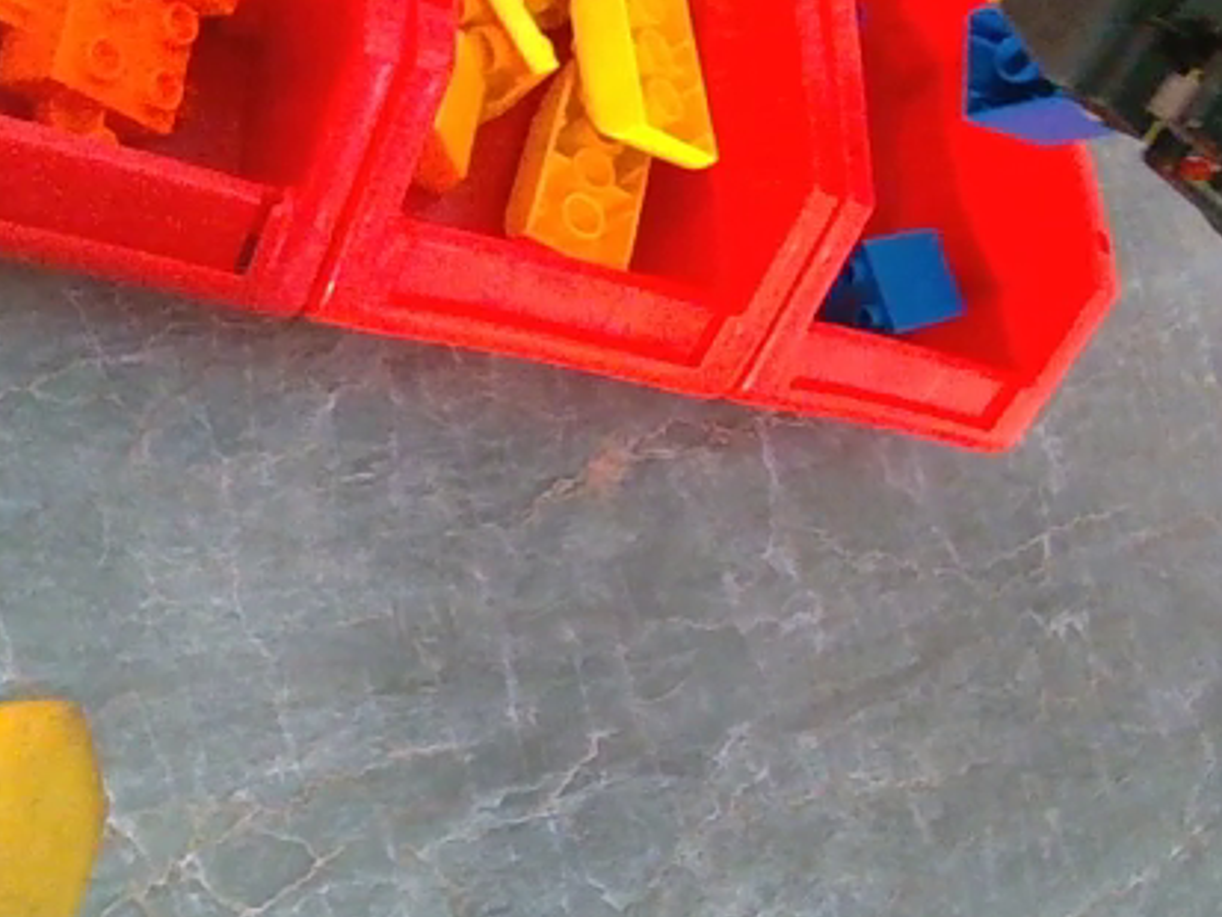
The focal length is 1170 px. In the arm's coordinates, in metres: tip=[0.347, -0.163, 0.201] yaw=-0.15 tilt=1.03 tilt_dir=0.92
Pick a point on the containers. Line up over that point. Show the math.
Containers: at (347, 270)
Where the gripper would land: (92, 794)
Offset right in the picture ≈ 0.025 m
Offset up in the picture ≈ 0.106 m
Picture right, in the arm's axes = (cos(yaw), sin(yaw)) = (cos(-0.15), sin(-0.15)) = (0.989, -0.149)
Picture up, in the arm's axes = (-sin(yaw), cos(yaw)) = (0.149, 0.989)
Move = offset right · picture right + offset up · picture up = 0.025 · (0.989, -0.149) + 0.106 · (0.149, 0.989) = (0.041, 0.101) m
Target = tip + move = (0.347, -0.163) + (0.041, 0.101) = (0.388, -0.062) m
Distance to move = √(0.041² + 0.101²) = 0.109 m
Lined up already (within 0.02 m)? 0.109 ≥ 0.02, so no
